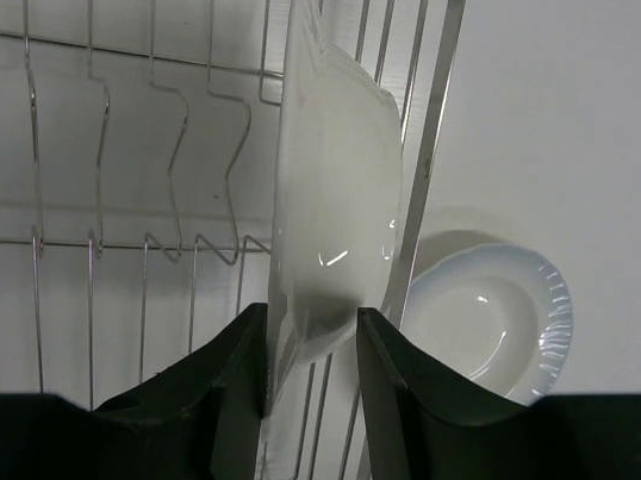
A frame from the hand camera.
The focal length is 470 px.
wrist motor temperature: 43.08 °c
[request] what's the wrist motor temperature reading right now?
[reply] the wrist motor is at 43.08 °c.
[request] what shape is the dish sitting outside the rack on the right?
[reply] it's round with a wavy rim.
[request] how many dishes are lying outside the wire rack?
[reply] there is one dish outside the rack.
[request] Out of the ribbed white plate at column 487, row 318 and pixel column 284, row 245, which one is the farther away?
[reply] the ribbed white plate at column 487, row 318
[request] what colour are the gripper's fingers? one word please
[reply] black
